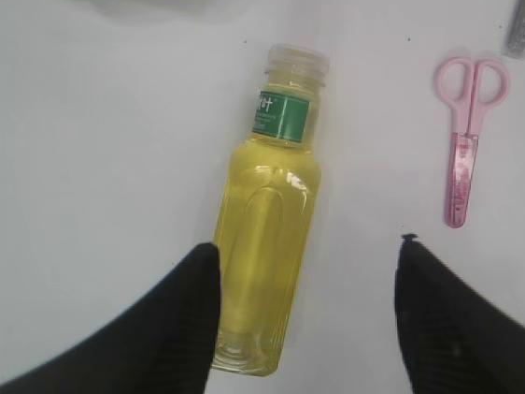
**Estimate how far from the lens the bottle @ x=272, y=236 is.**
28.2 cm

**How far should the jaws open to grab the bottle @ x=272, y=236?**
5.8 cm

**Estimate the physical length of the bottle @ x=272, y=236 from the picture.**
20.6 cm

